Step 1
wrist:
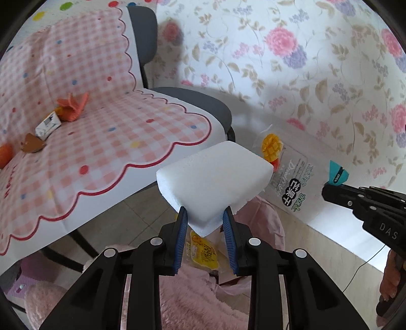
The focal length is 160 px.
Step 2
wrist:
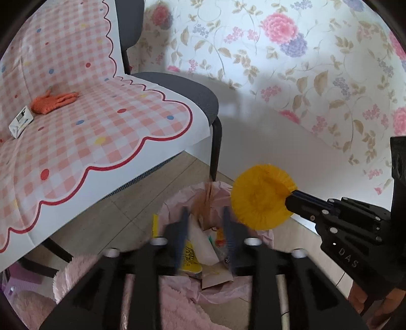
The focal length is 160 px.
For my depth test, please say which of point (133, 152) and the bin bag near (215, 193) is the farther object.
the bin bag near (215, 193)
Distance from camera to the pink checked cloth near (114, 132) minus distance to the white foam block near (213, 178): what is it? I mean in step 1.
~4.0 inches
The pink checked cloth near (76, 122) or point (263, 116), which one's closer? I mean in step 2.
the pink checked cloth near (76, 122)
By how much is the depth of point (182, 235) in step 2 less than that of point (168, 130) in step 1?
6.2 inches
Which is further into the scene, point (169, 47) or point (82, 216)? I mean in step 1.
point (169, 47)
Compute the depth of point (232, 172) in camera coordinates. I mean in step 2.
~28.5 inches
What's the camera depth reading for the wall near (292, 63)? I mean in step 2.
~12.4 inches
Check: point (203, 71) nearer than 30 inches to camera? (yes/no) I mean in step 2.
yes
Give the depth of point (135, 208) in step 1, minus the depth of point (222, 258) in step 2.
10.8 inches
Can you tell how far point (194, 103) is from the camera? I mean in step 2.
~9.2 inches
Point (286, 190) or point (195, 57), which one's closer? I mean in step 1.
point (195, 57)
